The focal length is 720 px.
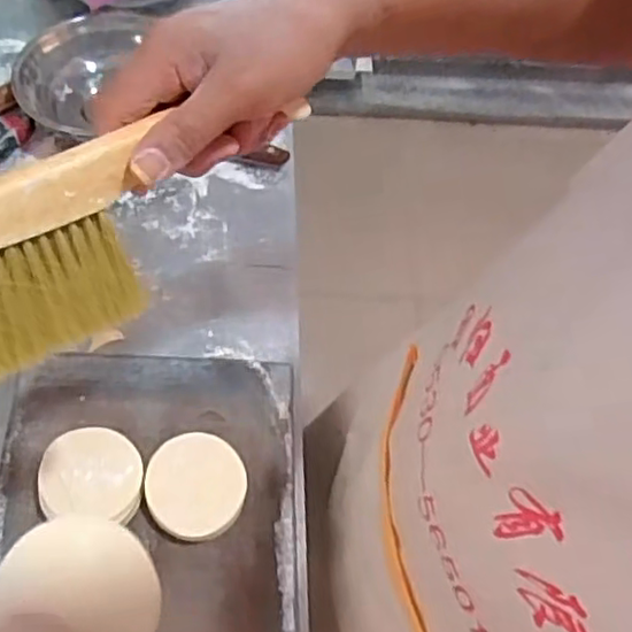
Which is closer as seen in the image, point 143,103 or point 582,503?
point 582,503

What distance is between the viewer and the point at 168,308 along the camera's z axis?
0.78m

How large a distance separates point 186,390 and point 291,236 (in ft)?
0.77

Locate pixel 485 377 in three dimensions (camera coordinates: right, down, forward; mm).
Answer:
(80, 29, 375)

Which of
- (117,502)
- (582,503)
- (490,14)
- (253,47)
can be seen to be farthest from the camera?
(117,502)

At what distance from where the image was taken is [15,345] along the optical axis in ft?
1.14

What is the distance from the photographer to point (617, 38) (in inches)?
17.37

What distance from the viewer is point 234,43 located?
34.8 centimetres

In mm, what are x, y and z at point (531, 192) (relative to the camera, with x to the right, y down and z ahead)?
(583, -355, 2102)

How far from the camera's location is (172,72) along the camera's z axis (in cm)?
35.2

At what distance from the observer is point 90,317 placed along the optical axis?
1.210 ft

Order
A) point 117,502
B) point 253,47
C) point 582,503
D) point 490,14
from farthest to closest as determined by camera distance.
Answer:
point 117,502 > point 490,14 > point 253,47 > point 582,503

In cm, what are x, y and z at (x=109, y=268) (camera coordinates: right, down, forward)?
(-11.1, -2.6, 36.9)

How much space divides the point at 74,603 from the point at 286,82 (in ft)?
0.91

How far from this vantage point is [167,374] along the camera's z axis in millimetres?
715

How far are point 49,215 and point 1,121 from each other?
23.79 inches

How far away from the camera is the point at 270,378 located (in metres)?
0.73

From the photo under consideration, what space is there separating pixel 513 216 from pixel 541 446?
1865 mm

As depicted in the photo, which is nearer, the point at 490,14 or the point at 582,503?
the point at 582,503

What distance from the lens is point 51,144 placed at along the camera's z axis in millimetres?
850

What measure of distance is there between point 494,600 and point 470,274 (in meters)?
1.68

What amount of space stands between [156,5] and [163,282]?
40.0 centimetres
